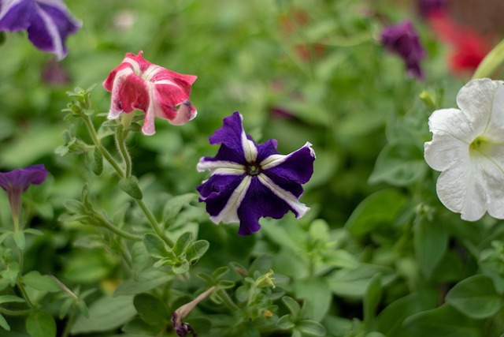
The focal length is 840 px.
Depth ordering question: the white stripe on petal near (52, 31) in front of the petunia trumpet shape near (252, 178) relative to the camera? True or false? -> False
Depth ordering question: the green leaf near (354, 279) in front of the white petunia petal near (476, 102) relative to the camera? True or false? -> False
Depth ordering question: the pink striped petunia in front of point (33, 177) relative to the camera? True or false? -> True
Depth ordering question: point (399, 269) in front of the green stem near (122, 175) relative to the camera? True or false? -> False
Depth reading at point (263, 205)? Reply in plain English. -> It's roughly 42.4 centimeters from the lens.
